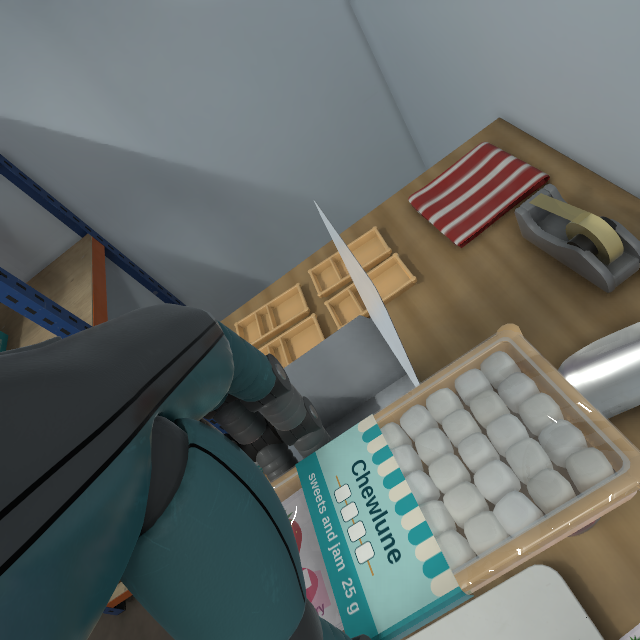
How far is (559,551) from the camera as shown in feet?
1.558

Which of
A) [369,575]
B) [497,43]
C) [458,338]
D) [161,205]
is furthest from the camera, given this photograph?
[161,205]

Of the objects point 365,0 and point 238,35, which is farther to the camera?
point 238,35

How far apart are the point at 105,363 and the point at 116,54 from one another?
1.253 metres

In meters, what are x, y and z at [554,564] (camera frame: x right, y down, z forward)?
(0.220, 0.230, 0.471)

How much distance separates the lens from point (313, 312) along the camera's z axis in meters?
0.818

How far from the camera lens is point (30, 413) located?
65 millimetres

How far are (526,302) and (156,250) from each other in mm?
1101

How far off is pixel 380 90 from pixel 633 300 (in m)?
1.012

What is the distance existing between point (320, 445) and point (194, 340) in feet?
0.311

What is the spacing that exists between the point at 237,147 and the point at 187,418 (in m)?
1.336

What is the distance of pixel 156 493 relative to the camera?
81 millimetres

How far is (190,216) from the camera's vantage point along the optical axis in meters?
1.409

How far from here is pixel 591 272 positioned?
582 millimetres

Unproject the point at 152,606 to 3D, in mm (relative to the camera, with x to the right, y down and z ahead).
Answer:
(-28, 49, 85)

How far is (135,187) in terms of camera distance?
51.43 inches

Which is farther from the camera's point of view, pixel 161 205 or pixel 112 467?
pixel 161 205

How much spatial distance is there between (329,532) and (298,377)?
42.9cm

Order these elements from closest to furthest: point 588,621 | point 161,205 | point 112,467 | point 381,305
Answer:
point 112,467 < point 381,305 < point 588,621 < point 161,205

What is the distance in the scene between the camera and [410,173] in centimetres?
156.2

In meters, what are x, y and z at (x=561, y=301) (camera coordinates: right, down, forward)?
(0.294, -0.023, 0.611)

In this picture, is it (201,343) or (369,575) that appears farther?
(369,575)

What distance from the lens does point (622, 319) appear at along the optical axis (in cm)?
56.3
